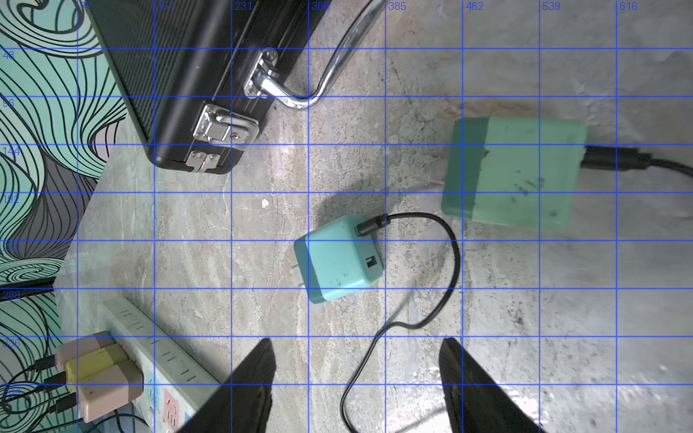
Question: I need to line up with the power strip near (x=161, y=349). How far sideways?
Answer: Relative to the jaws, the side-to-side position of the power strip near (x=161, y=349) is 22.4 cm to the left.

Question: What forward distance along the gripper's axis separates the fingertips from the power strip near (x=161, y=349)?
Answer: Along the gripper's pointing direction, the power strip near (x=161, y=349) lies ahead of the fingertips by 12.3 cm.

